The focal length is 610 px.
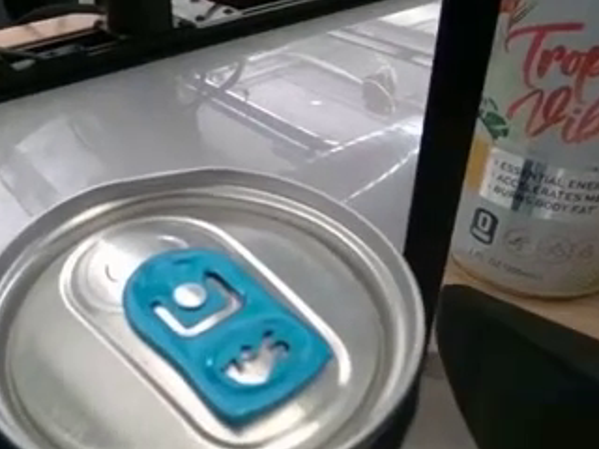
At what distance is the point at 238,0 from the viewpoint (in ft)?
1.887

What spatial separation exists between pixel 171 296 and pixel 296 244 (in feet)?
0.064

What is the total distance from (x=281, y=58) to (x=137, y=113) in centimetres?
14.3

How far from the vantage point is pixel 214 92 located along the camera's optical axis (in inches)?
17.32

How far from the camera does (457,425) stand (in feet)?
0.695

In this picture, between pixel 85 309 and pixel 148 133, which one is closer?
pixel 85 309

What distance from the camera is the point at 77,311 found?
63 millimetres

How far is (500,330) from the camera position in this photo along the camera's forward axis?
0.315 ft

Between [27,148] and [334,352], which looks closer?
[334,352]

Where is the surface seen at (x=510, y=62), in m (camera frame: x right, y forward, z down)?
(0.054, 0.173, -0.043)

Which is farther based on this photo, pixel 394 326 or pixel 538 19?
pixel 538 19

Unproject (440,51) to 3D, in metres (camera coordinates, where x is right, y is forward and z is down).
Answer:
(0.029, 0.136, -0.037)

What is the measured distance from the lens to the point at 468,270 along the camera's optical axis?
0.210 meters

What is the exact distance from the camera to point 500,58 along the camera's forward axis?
0.573 feet

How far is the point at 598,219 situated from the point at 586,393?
0.121m

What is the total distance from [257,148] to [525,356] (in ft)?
0.949

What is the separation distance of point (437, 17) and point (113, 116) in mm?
335

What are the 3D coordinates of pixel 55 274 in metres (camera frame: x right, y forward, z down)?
(-0.029, 0.068, 0.006)

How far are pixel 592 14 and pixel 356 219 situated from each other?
0.109 meters

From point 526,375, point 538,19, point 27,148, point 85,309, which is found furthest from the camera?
point 27,148

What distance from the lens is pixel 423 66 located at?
0.483 m

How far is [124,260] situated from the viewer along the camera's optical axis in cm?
7.1

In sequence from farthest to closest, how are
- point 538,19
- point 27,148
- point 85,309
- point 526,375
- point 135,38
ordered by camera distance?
point 135,38 > point 27,148 > point 538,19 > point 526,375 > point 85,309
